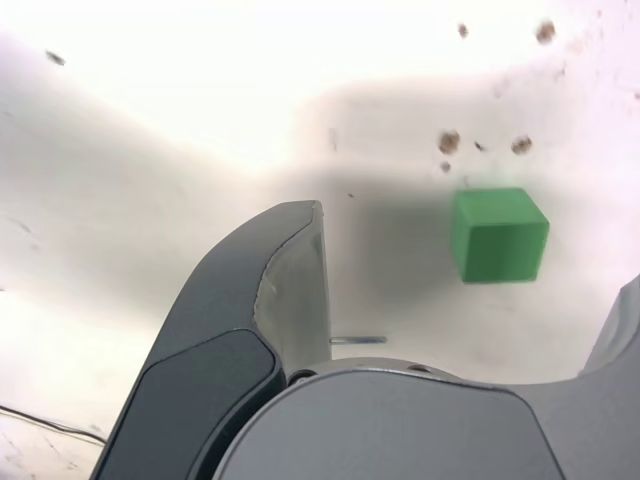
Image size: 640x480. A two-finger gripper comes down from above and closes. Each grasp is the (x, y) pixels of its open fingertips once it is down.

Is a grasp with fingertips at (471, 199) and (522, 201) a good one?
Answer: No

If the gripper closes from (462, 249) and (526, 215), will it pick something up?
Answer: No

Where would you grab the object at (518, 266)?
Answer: [[437, 265], [557, 195]]

